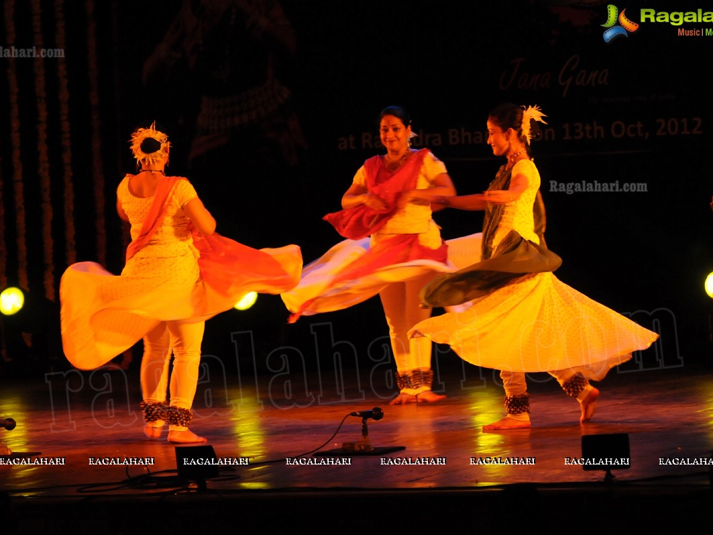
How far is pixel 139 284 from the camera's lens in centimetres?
1181

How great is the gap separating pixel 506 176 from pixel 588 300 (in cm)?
72

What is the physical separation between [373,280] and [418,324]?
271 cm

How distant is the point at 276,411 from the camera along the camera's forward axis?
14.3 m

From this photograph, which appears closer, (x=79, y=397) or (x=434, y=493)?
(x=434, y=493)

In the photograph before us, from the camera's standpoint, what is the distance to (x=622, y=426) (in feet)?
38.2

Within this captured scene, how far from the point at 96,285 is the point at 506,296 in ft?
6.68

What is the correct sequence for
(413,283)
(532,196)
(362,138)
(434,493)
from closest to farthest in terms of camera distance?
(434,493) < (532,196) < (413,283) < (362,138)

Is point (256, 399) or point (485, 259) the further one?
point (256, 399)

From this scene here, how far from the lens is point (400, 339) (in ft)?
48.4

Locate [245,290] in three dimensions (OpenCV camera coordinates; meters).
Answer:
(-0.55, 0.11, 12.27)

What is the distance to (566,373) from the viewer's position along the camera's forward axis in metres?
11.8

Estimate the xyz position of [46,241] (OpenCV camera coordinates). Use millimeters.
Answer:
(-2558, -216, 20427)

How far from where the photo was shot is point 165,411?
11863 mm

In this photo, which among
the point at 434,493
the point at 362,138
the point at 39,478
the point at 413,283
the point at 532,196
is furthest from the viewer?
the point at 362,138

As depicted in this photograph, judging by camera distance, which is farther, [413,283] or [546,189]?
[546,189]

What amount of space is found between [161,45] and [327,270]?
4763 millimetres

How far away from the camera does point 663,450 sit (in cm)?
998

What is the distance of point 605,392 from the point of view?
14819 millimetres

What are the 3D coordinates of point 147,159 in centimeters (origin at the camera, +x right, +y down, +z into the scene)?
(-100, -52, 1181)

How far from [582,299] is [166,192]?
2.06 m

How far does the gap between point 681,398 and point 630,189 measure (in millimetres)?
4180

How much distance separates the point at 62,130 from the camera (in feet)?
66.6
